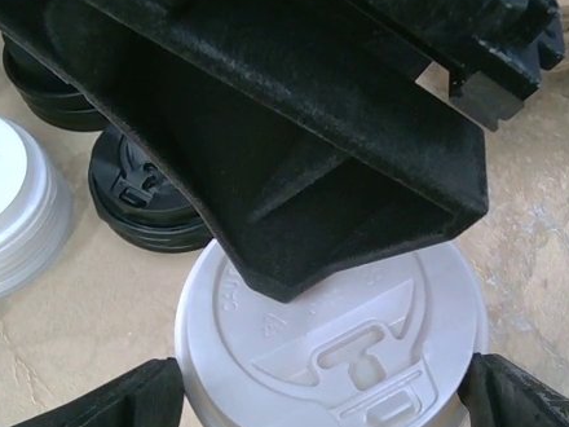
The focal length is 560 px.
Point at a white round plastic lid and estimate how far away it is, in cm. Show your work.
Position in the image: (321, 377)
Endpoints: (181, 365), (465, 369)
Span in pixels = sqrt((465 - 181)**2 + (369 - 365)**2) = 284 px
Physical span ~ 7.4 cm
Depth = focal length * physical span / span in pixels = 560 * 7.4 / 284 = 14.6 cm
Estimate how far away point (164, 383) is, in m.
0.134
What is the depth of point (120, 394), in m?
0.111
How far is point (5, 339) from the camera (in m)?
0.265
